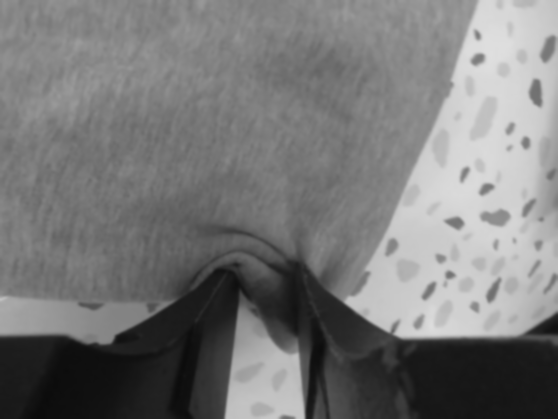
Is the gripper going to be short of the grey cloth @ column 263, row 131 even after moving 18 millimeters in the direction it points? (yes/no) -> yes
